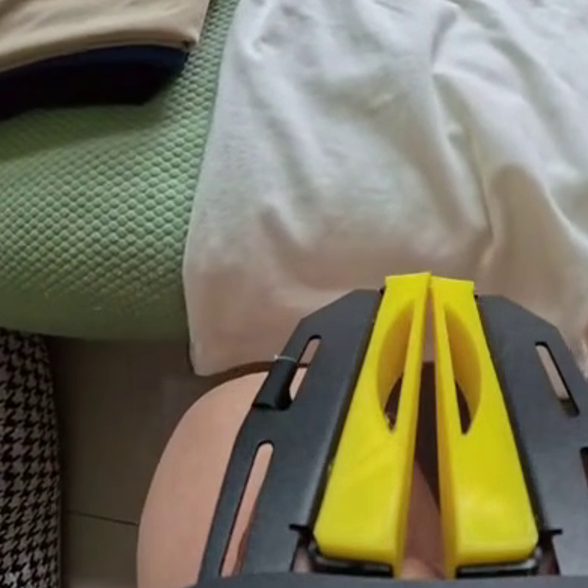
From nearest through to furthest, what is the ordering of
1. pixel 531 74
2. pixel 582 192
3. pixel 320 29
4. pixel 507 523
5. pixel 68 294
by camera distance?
1. pixel 507 523
2. pixel 582 192
3. pixel 531 74
4. pixel 320 29
5. pixel 68 294

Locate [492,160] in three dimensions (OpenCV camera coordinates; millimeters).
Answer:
(113, -81, 223)

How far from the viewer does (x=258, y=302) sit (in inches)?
10.91

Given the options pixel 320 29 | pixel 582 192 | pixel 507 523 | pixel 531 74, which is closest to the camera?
pixel 507 523

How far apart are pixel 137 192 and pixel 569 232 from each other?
11.05 inches

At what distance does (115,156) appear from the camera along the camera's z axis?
0.298 m

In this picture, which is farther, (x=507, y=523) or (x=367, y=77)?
(x=367, y=77)

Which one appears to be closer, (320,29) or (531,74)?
(531,74)

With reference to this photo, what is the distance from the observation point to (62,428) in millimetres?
759

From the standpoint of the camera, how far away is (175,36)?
0.877 feet

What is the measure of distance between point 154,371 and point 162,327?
1.575 feet

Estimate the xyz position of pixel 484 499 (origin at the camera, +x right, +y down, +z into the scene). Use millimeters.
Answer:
(31, 36, 62)

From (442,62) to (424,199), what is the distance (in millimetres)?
105

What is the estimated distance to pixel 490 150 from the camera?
22.4 centimetres

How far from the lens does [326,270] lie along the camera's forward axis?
0.261 meters

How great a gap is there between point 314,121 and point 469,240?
0.125m

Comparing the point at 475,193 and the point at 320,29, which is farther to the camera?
the point at 320,29

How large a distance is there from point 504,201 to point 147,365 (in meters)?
0.692

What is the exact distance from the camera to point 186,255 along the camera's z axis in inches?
10.81

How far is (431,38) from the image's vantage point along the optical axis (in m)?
0.254

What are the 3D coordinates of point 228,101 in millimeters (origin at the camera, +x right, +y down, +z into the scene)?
(-50, -127, 276)

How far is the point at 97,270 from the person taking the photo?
300 mm

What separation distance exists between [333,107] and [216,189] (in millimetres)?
90
